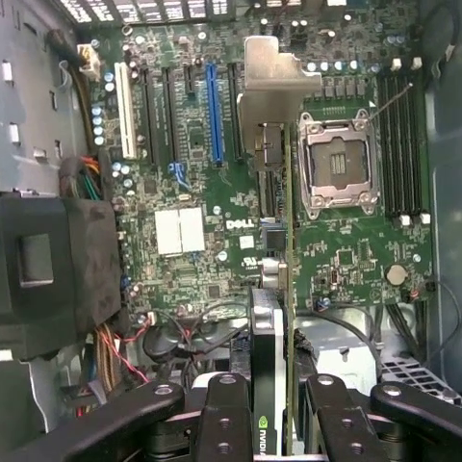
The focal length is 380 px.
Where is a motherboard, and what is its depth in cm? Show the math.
Position in the image: (204, 214)
Opposite edges: (112, 167), (426, 148)
Size in the image = √((426 - 112)² + (167 - 148)²) = 315 px
Actual size ≈ 30.4 cm
Depth = focal length × actual size / size in the image = 380 × 30.4 / 315 = 36.7 cm
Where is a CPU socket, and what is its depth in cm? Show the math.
Position in the image: (336, 148)
Opposite edges: (335, 120), (340, 206)
Size in the image = √((340 - 335)² + (206 - 120)²) = 86 px
Actual size ≈ 8.2 cm
Depth = focal length × actual size / size in the image = 380 × 8.2 / 86 = 36.2 cm
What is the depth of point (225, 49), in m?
0.36
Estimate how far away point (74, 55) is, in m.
0.30
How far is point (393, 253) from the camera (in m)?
0.38
